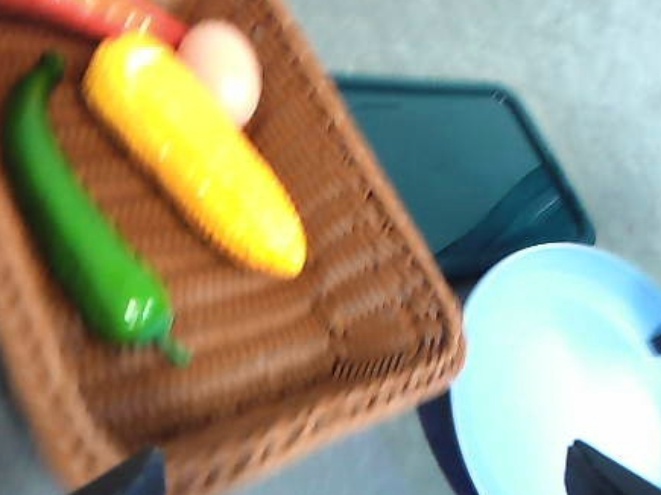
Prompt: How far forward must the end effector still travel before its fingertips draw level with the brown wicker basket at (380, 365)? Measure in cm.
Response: around 20.2 centimetres

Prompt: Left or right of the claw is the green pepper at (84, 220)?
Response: left

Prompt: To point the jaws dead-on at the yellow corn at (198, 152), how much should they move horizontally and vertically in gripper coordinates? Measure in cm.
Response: left by 7.9 centimetres, then up by 2.2 centimetres

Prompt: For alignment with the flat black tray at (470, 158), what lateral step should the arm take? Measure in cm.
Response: right by 7.7 centimetres

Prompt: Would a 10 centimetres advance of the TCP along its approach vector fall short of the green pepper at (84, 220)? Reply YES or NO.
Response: YES

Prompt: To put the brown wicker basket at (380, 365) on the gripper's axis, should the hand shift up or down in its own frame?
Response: down

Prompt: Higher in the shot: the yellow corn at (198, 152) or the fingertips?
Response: the yellow corn at (198, 152)

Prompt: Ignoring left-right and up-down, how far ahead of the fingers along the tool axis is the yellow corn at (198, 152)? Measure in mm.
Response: around 216 millimetres

